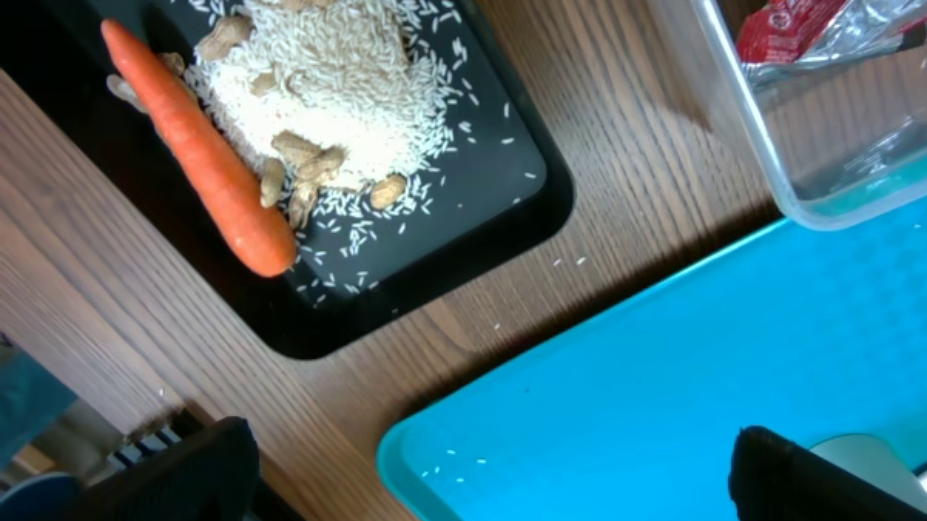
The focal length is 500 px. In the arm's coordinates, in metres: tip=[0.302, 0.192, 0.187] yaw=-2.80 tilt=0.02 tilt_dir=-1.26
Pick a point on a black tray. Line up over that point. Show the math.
Black tray: pixel (498, 210)
Going straight down, the gripper lands at: (494, 177)
Offset right in the picture ≈ 0.003 m
Offset up in the picture ≈ -0.018 m
Picture right, in the arm's axes = (cos(yaw), sin(yaw)) = (cos(-2.80), sin(-2.80)) = (-0.942, -0.335)
Picture up, in the arm's axes = (-sin(yaw), cos(yaw)) = (0.335, -0.942)
Move = offset right × picture right + offset up × picture up = 0.003 × (-0.942, -0.335) + (-0.018) × (0.335, -0.942) = (-0.009, 0.016) m
New position = tip + move = (0.302, 0.192) + (-0.009, 0.016) = (0.293, 0.208) m
Length of the move = √((-0.009)² + 0.016²) = 0.018 m
Already lined up (within 0.02 m)? 0.018 < 0.02, so yes
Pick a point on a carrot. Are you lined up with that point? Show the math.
Carrot: pixel (255, 230)
Going straight down, the gripper lands at: (494, 177)
Offset right in the picture ≈ -0.122 m
Offset up in the picture ≈ -0.021 m
Picture right, in the arm's axes = (cos(yaw), sin(yaw)) = (cos(-2.80), sin(-2.80)) = (-0.942, -0.335)
Picture up, in the arm's axes = (-sin(yaw), cos(yaw)) = (0.335, -0.942)
Move = offset right × picture right + offset up × picture up = -0.122 × (-0.942, -0.335) + (-0.021) × (0.335, -0.942) = (0.108, 0.061) m
New position = tip + move = (0.302, 0.192) + (0.108, 0.061) = (0.410, 0.253) m
Length of the move = √(0.108² + 0.061²) = 0.124 m
Lined up (within 0.02 m)? 0.124 ≥ 0.02, so no
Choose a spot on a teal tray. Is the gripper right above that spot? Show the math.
Teal tray: pixel (810, 336)
Going straight down, the gripper lands at: (494, 177)
Offset right in the picture ≈ 0.199 m
Offset up in the picture ≈ -0.099 m
Picture right, in the arm's axes = (cos(yaw), sin(yaw)) = (cos(-2.80), sin(-2.80)) = (-0.942, -0.335)
Picture up, in the arm's axes = (-sin(yaw), cos(yaw)) = (0.335, -0.942)
Move = offset right × picture right + offset up × picture up = 0.199 × (-0.942, -0.335) + (-0.099) × (0.335, -0.942) = (-0.221, 0.027) m
New position = tip + move = (0.302, 0.192) + (-0.221, 0.027) = (0.081, 0.219) m
Length of the move = √((-0.221)² + 0.027²) = 0.223 m
Lined up (within 0.02 m)? 0.223 ≥ 0.02, so no
